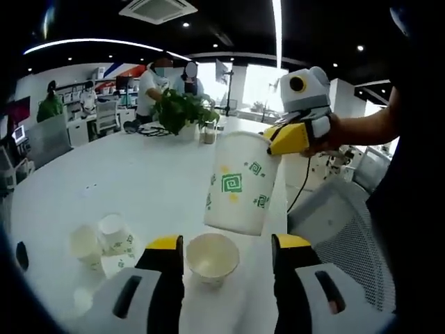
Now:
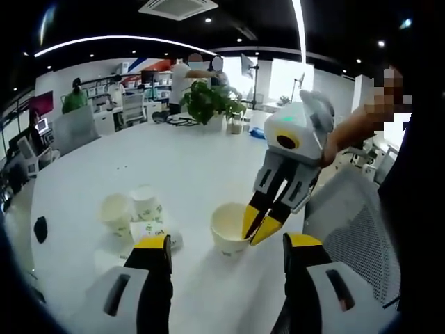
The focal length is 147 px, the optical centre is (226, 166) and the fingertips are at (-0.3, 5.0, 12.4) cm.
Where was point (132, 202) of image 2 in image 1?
[101, 235]
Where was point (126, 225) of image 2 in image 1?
[98, 261]
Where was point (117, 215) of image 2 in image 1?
[87, 251]
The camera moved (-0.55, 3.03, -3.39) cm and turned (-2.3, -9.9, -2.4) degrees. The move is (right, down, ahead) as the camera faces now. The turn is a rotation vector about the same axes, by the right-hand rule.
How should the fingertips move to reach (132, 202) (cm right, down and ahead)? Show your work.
In image 1: (101, 235)
Lens distortion: too large to triangulate
Depth by eye ≈ 22.7 cm
Right of the camera ≈ -17.4 cm
Down from the camera ≈ 6.7 cm
From the fingertips = (right, down, depth) - fingertips = (-17.4, 6.7, 22.7) - (-0.3, 5.0, 12.4) = (-17.1, 1.7, 10.3) cm
Is that point where the fingertips would close? no
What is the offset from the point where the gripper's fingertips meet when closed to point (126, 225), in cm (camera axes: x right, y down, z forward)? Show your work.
In image 1: (98, 261)
Lens distortion: too large to triangulate
Depth by eye ≈ 20.0 cm
Right of the camera ≈ -17.5 cm
Down from the camera ≈ 10.4 cm
From the fingertips = (right, down, depth) - fingertips = (-17.5, 10.4, 20.0) - (-0.3, 5.0, 12.4) = (-17.2, 5.4, 7.6) cm
Is that point where the fingertips would close? no
